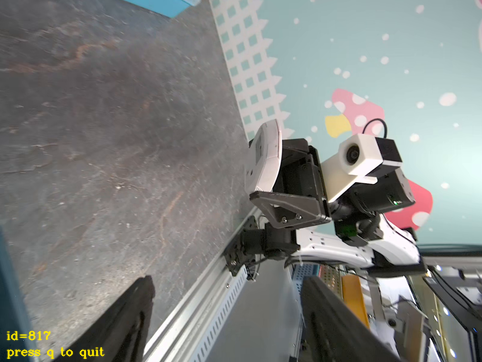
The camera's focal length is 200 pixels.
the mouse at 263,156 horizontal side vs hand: Right
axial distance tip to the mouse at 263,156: 131 mm
